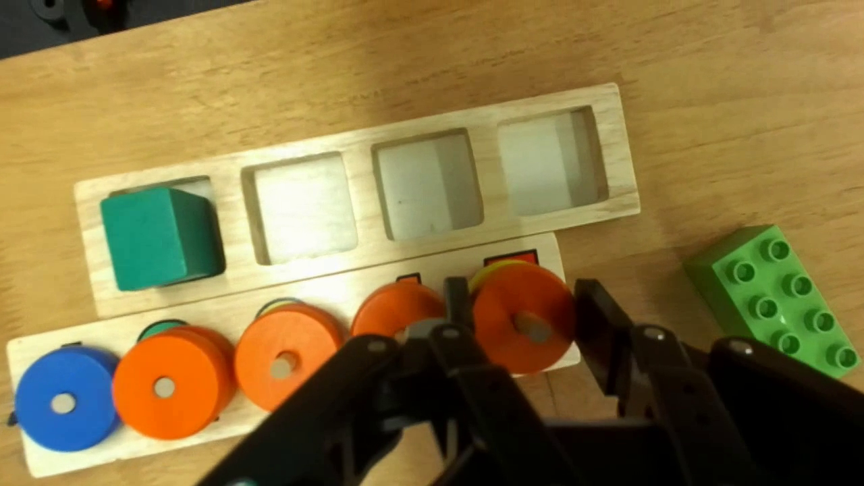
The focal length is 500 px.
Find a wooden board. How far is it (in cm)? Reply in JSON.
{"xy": [217, 313], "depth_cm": 18.8}
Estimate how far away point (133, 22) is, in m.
0.345
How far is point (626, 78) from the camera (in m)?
0.209
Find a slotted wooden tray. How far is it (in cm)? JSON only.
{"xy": [361, 230], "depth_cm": 19.1}
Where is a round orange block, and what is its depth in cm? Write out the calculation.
Pixel: (506, 313)
Edge pixels: (520, 261), (528, 373)
Apparent span = sqrt((528 - 520)^2 + (373 - 261)^2) = 112 px
Real span ≈ 3.7 cm
Depth = focal length * real span / apparent span = 500 * 3.7 / 112 = 16.5 cm
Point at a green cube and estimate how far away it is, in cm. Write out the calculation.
Pixel: (158, 237)
Edge pixels: (153, 186), (172, 284)
Apparent span = sqrt((172 - 153)^2 + (284 - 186)^2) = 100 px
Real span ≈ 3.3 cm
Depth = focal length * real span / apparent span = 500 * 3.3 / 100 = 16.5 cm
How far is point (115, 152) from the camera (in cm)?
20.0
